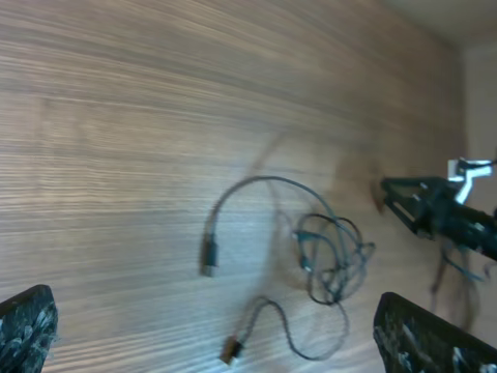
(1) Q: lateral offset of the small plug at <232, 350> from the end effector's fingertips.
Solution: right 1.5 cm
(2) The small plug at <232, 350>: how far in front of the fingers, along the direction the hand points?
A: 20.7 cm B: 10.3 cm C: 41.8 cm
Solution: A
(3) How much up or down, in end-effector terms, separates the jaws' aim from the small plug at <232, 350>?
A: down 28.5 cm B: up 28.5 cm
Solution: A
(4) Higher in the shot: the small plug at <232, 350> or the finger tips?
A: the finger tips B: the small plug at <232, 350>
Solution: A
